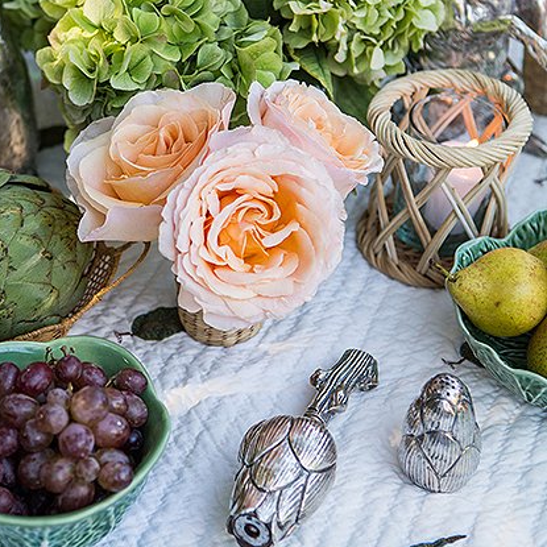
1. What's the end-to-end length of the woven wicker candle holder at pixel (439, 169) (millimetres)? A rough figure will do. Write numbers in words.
one hundred thirty-nine millimetres
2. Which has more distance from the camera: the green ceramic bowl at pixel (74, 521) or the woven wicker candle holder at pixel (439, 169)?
the woven wicker candle holder
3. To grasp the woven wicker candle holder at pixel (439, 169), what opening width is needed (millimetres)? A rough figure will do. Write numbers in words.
ninety-six millimetres
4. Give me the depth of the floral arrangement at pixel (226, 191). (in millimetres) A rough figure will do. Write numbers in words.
eight hundred ninety-six millimetres
